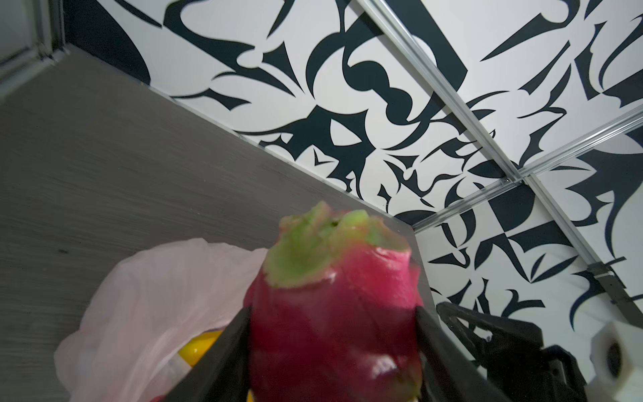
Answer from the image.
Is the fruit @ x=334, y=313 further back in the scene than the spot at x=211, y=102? No
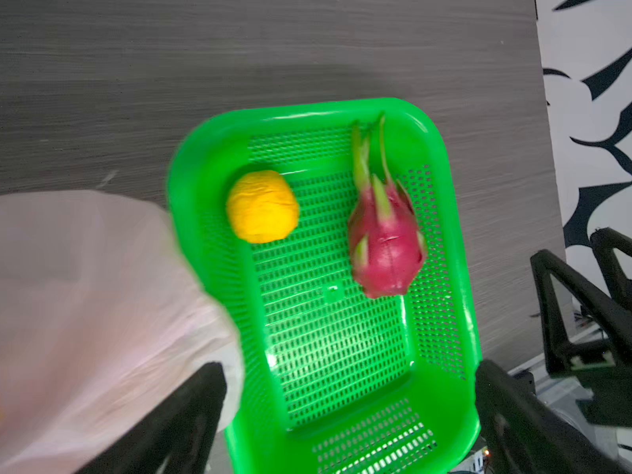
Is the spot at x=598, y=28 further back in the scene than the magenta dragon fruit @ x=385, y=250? Yes
